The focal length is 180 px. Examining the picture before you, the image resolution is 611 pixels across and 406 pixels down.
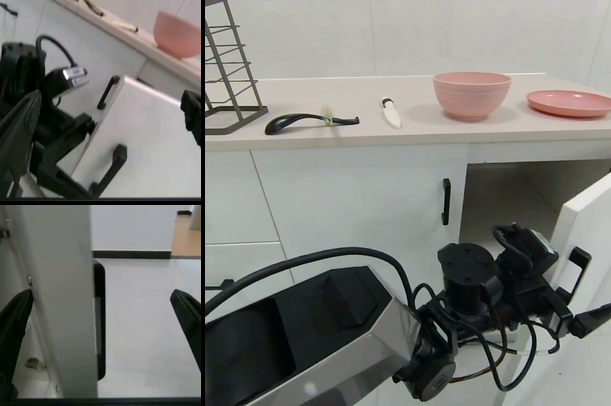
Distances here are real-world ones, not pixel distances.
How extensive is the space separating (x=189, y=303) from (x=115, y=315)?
0.907 meters

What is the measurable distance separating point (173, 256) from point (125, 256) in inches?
17.39

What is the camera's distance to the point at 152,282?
1342mm

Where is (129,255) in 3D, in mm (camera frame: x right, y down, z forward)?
(259, -449, 1670)

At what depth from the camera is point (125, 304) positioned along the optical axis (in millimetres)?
1107

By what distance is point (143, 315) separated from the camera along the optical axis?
1030 mm

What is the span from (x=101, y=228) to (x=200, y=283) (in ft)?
2.966

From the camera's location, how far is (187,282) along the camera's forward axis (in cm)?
133.8

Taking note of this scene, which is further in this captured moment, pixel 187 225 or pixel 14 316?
pixel 187 225

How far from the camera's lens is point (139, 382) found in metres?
0.695

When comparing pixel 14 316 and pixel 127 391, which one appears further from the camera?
pixel 127 391

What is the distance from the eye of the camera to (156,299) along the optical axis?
117.7cm

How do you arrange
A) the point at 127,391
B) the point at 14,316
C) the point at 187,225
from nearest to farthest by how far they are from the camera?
the point at 14,316, the point at 127,391, the point at 187,225

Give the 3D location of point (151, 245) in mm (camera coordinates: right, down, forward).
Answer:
(452, -542, 1685)

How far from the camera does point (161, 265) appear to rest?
1.566 meters

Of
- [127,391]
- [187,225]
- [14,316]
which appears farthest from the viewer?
[187,225]

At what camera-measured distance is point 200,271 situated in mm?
1477

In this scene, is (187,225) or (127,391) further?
(187,225)

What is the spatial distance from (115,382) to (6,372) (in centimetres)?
66.0

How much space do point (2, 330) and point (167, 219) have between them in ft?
5.803

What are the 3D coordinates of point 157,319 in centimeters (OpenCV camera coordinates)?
(30.7, 7.8, 101.9)

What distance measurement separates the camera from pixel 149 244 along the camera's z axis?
5.515 ft

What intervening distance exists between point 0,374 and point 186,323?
10.1 centimetres
